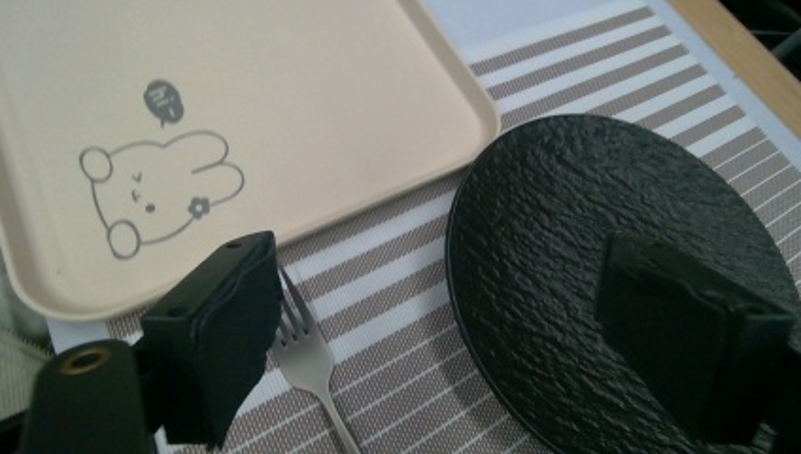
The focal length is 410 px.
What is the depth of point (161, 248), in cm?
20.6
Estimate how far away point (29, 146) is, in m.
0.214
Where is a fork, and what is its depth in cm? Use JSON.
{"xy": [301, 352], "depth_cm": 19.8}
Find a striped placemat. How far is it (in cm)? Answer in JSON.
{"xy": [599, 61], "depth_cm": 32.2}
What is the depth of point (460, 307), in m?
0.200
